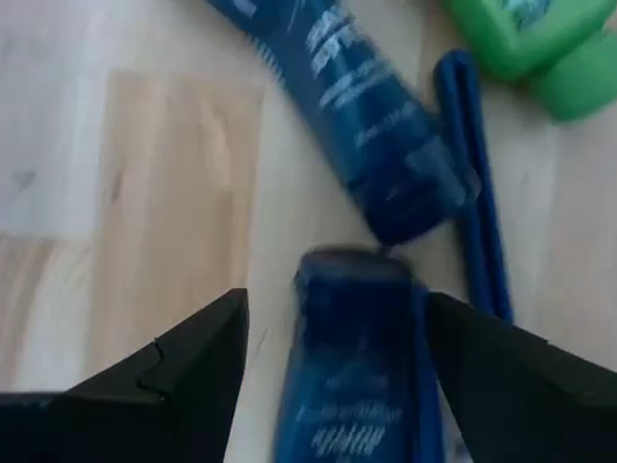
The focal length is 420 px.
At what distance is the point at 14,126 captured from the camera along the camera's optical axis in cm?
11.1

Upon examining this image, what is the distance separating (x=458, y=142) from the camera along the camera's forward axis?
0.118 meters

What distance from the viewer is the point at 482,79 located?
4.88 inches

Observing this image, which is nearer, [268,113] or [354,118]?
[354,118]

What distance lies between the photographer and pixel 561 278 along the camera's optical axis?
0.130 metres

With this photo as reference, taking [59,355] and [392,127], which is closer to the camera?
[392,127]

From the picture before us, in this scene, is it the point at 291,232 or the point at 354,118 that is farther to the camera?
the point at 291,232

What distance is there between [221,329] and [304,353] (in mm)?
30

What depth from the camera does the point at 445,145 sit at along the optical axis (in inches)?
3.75

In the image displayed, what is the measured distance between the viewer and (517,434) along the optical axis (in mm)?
70

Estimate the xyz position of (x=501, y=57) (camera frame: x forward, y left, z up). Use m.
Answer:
(0.107, -0.050, 0.045)

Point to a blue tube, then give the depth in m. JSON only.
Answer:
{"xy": [355, 360], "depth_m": 0.101}

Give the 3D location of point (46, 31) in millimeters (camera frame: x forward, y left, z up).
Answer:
(110, 71, 54)

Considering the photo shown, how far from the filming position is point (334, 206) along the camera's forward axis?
0.121m

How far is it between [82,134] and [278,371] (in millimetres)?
87

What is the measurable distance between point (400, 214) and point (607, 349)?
9.3cm

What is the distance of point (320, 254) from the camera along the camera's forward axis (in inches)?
4.60

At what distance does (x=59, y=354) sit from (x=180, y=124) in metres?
0.073
